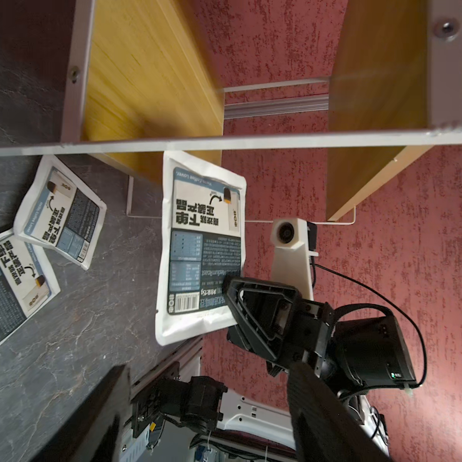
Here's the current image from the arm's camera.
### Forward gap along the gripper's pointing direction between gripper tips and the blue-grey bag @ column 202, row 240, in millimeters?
116

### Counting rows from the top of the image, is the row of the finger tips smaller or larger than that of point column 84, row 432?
smaller

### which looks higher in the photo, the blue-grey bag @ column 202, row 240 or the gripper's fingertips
the blue-grey bag @ column 202, row 240

